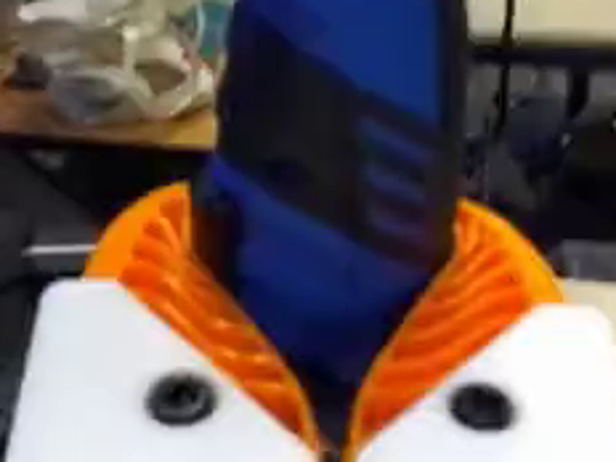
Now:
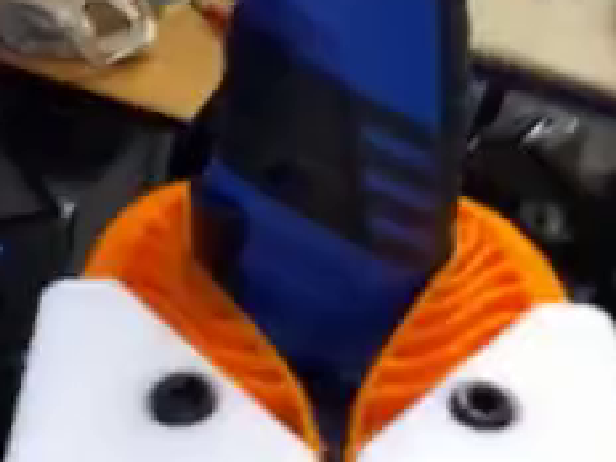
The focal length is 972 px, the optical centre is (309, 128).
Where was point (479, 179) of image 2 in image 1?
[578, 174]
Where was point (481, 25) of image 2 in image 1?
[538, 14]
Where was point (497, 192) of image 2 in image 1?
[601, 184]
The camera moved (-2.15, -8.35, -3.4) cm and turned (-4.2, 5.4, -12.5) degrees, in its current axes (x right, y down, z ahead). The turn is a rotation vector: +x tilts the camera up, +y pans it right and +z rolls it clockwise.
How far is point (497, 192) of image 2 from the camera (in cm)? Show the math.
Match in image 1: (601, 184)
Lens distortion: small
With the camera's turn undone = (601, 184) rotated by (4.2, -5.4, 12.5) degrees = (493, 163)
Disparity in y = 163 - 192 = -29 px
Pixels from centre = 163 - 128 = 35 px
Depth = (focal length * move down - pixels from centre * move ahead) / disparity = (972 * (-8.35) - 35 * (-3.4)) / (-29) = (-8116.2 - (-119)) / (-29) = -7997.2 / (-29) = 275.8 cm
